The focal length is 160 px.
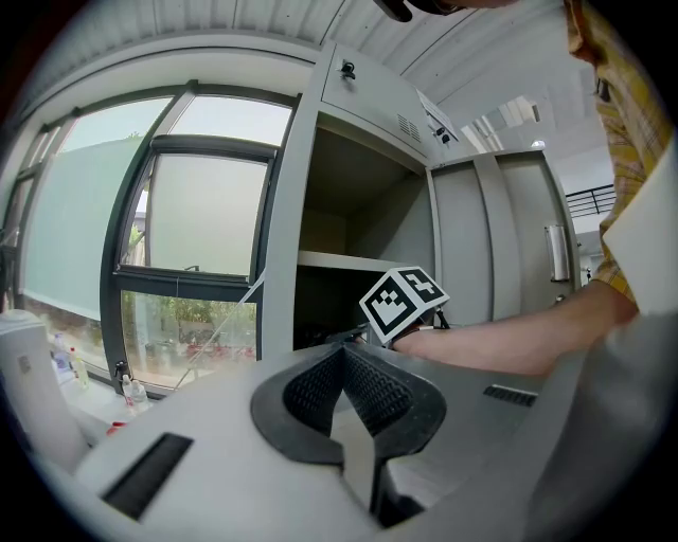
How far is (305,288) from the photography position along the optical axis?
599 millimetres

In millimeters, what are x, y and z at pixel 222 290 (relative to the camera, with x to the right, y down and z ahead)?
(-590, 108, 698)

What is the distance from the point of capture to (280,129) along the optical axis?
900mm

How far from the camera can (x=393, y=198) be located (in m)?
0.414

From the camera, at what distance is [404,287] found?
16.2 cm

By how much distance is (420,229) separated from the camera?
331mm

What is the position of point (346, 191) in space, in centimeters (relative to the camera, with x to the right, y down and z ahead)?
(2.0, -23.4, 45.0)

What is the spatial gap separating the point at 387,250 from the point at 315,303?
344 millimetres

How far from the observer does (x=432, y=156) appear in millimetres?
314

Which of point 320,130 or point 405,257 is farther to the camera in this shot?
point 405,257

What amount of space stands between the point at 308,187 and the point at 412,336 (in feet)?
1.500

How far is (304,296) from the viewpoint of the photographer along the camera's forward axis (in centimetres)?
59.5

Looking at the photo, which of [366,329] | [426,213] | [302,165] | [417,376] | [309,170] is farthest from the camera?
[309,170]

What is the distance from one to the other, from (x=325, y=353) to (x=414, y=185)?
1.331 ft

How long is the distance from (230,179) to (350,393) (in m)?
1.183

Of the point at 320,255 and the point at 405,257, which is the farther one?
the point at 405,257

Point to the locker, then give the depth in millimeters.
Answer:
[319,213], 622 millimeters

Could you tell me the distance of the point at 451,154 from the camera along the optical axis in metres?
0.382
